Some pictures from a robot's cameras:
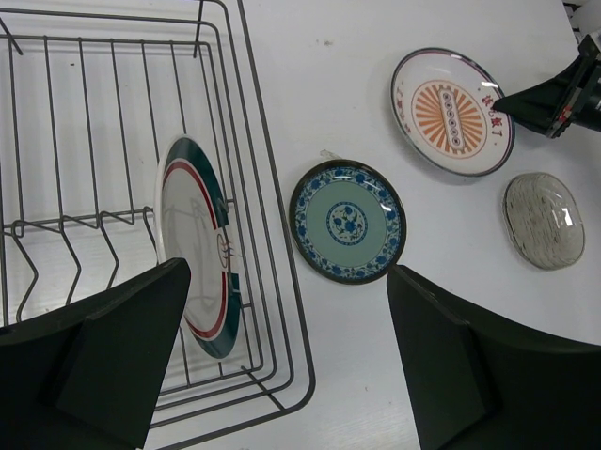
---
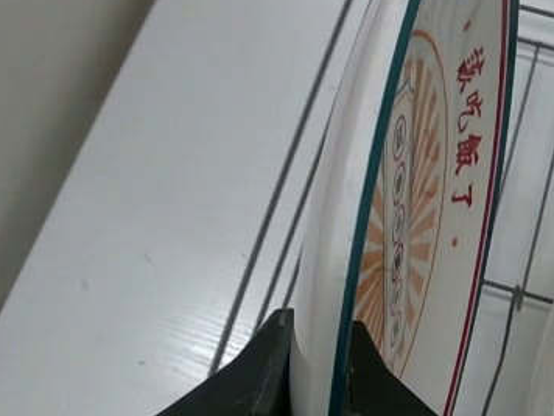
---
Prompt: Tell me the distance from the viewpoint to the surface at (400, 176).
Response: 16.8 centimeters

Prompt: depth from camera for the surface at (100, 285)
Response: 45.0 centimeters

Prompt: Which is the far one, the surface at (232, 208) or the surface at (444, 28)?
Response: the surface at (232, 208)

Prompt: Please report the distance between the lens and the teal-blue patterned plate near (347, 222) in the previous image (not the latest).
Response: 44.4 centimeters

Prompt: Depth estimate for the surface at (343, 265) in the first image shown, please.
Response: 42.9 centimeters

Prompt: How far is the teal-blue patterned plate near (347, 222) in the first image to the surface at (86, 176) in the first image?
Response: 28.5 centimeters

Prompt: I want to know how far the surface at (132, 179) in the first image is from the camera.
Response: 38.3 centimeters

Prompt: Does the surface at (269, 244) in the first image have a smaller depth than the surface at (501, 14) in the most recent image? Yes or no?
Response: no

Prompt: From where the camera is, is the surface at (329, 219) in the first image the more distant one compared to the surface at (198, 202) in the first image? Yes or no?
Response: yes

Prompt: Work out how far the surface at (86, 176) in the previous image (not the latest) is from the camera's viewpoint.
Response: 37.0 centimeters

